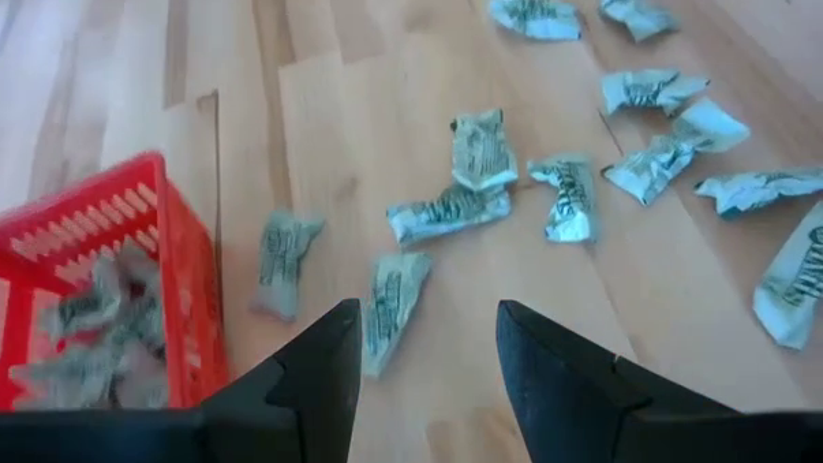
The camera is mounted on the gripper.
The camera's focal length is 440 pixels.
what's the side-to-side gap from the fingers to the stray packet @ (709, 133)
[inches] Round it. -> 5 in right.
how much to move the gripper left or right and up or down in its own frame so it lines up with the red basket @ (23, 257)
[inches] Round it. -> 8 in left, then 1 in down.
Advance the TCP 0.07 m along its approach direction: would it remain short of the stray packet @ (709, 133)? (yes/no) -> Yes.
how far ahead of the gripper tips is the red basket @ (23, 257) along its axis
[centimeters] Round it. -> ~11 cm.
